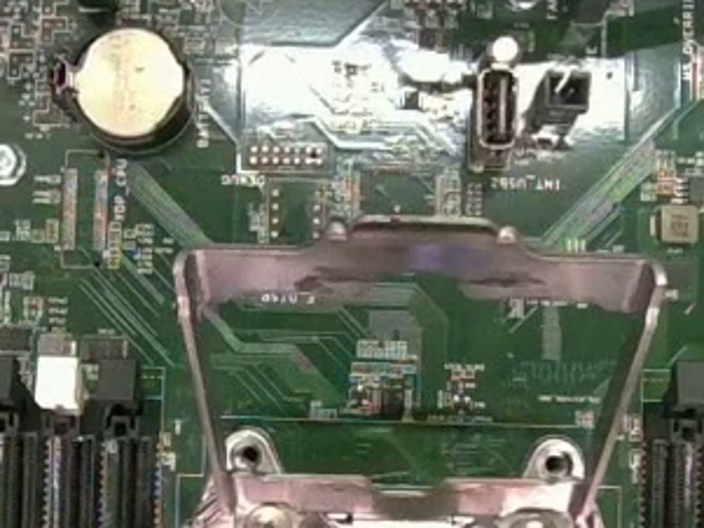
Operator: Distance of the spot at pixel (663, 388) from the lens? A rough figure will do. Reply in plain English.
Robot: Estimated at 0.17 meters.
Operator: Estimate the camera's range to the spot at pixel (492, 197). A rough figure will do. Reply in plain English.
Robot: Estimated at 0.17 meters.
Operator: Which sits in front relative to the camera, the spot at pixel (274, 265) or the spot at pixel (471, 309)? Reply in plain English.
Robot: The nearer one is the spot at pixel (274, 265).
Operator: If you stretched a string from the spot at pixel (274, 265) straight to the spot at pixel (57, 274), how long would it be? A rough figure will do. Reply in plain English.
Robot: The distance is about 0.07 meters.
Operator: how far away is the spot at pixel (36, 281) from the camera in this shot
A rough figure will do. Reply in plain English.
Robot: About 0.17 meters.
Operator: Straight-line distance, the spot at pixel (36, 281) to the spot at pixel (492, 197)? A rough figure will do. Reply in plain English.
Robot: My estimate is 0.09 meters.
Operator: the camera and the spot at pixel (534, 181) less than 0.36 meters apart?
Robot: yes
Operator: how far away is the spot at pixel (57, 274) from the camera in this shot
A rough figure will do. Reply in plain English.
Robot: The depth is 0.17 meters.
